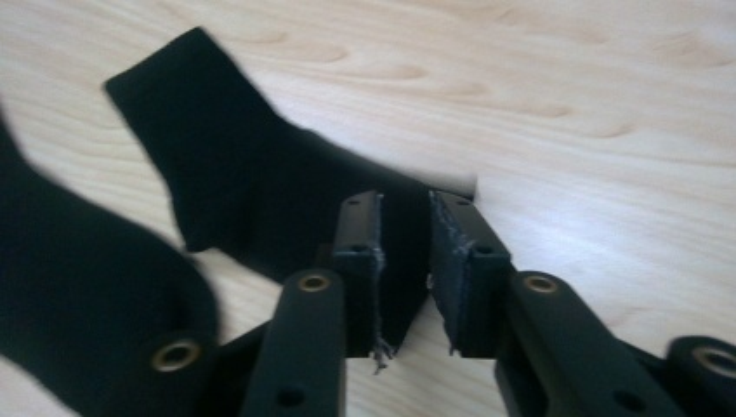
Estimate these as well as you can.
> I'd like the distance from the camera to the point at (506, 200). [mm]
~193 mm
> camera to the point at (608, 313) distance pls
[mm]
~171 mm
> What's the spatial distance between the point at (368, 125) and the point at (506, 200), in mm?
~85 mm
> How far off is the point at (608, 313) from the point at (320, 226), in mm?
~141 mm
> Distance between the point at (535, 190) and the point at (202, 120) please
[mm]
~189 mm
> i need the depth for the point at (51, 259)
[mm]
~193 mm
